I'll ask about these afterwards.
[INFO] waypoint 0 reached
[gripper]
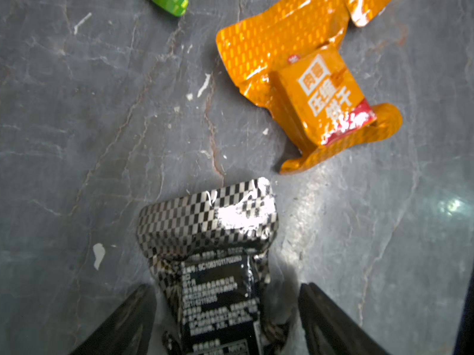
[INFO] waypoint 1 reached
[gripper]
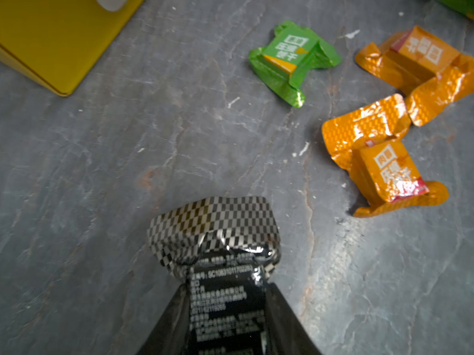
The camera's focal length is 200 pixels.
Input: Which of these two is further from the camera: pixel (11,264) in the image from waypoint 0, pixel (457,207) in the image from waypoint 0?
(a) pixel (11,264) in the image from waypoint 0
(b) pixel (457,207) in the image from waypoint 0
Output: (b)
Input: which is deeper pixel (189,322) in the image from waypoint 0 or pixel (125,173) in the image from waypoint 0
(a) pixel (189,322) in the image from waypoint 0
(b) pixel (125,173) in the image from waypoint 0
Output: (b)
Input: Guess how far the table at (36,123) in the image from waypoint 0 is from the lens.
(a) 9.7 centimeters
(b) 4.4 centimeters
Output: (a)
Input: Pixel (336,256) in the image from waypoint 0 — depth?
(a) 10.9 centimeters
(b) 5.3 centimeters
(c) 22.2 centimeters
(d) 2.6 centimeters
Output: (a)
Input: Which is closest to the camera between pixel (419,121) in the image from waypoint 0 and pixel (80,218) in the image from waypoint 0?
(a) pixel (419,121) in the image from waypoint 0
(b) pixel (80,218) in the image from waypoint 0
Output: (b)
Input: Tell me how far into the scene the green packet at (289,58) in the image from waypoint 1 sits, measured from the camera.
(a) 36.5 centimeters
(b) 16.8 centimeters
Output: (b)
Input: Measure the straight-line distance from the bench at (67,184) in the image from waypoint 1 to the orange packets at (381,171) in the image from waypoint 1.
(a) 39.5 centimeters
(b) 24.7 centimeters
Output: (b)
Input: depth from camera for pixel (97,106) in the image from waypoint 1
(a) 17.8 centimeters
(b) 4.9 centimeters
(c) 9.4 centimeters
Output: (a)
